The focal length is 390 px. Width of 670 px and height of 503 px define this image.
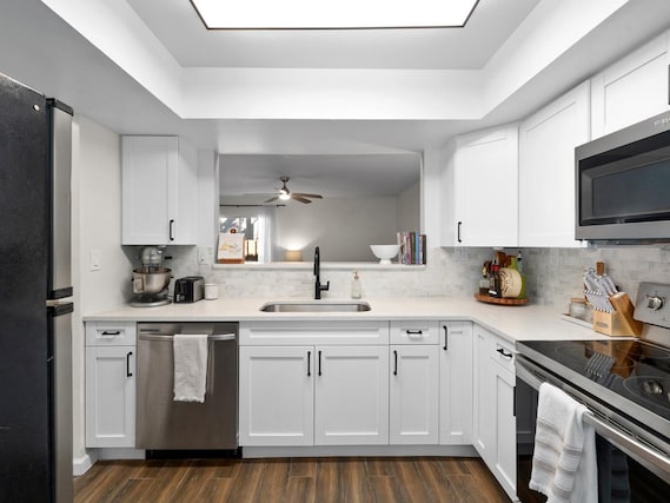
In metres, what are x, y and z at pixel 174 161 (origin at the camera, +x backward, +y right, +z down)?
(-2.58, -1.07, -0.60)

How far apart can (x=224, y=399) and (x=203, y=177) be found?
5.23 ft

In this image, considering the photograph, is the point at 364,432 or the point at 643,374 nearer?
the point at 643,374

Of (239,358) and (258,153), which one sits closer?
(239,358)

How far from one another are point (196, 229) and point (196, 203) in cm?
19

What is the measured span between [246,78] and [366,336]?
1.60 metres

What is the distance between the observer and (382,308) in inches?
97.3

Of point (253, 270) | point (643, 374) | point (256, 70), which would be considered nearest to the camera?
point (643, 374)

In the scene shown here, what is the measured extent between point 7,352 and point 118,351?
1.70 metres

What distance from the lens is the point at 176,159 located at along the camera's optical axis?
2.58 metres

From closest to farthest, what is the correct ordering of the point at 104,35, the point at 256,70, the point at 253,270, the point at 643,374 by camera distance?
the point at 643,374 → the point at 104,35 → the point at 256,70 → the point at 253,270

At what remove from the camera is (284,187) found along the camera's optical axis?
4.54 meters

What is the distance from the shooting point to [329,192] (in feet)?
19.3

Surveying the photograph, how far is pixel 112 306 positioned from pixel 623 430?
8.49ft

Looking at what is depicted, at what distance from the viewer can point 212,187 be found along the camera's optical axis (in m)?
2.88

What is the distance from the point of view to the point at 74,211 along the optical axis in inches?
83.2

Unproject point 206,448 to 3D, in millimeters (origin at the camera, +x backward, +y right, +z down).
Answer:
(-2187, -724, 1110)

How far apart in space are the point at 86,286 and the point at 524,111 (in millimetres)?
2612

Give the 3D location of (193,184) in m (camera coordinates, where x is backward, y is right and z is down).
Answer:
(-2.81, -1.02, -0.49)

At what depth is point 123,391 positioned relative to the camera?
2.21m

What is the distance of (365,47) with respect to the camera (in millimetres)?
1940

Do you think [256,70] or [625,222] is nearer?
[625,222]

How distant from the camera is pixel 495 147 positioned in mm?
2337
